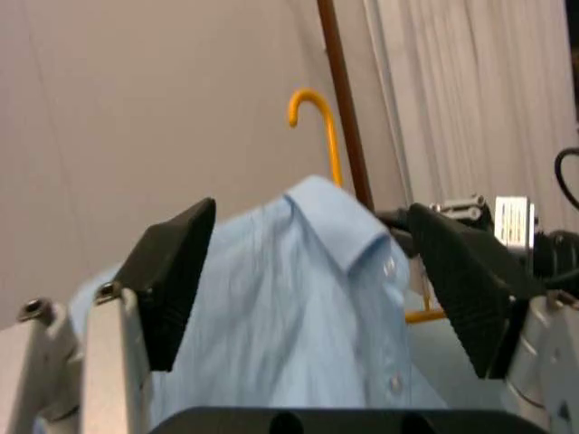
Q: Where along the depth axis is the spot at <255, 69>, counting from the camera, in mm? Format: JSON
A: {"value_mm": 863}
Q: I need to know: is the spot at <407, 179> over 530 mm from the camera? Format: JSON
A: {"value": true}
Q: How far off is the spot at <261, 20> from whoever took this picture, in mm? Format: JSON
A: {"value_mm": 892}
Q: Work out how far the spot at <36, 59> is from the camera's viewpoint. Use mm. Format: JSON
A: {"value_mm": 576}
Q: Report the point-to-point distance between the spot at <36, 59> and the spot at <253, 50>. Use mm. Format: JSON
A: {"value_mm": 511}
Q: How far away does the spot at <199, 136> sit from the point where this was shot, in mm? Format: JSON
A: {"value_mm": 746}
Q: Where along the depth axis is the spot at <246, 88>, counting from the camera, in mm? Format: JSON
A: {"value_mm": 840}
